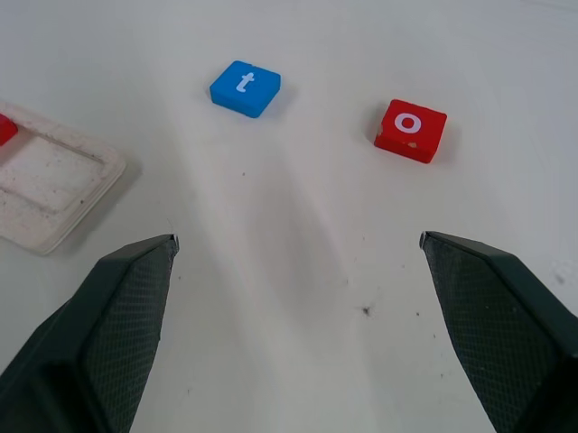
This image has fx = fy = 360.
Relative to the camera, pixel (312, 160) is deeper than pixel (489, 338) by 11.9 cm.
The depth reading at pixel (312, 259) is 16.1 cm.
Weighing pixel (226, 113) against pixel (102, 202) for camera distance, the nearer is pixel (102, 202).
